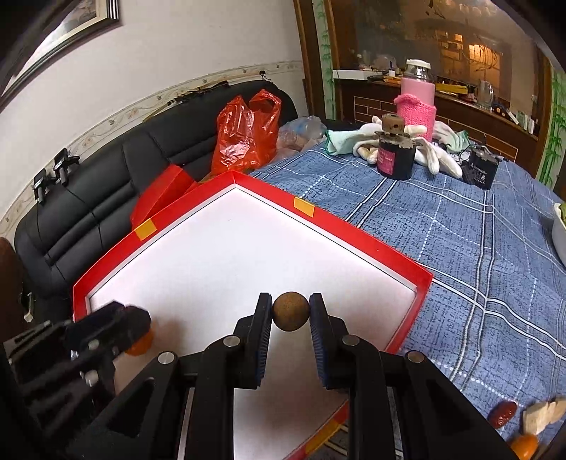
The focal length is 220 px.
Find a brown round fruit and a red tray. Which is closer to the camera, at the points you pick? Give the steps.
Brown round fruit: pixel (291, 311), depth ≈ 11.2 cm
Red tray: pixel (361, 244), depth ≈ 18.3 cm
Depths: 11.2 < 18.3
Answer: brown round fruit
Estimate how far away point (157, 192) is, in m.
0.657
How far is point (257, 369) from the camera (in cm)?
7.0
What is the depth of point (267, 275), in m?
0.186
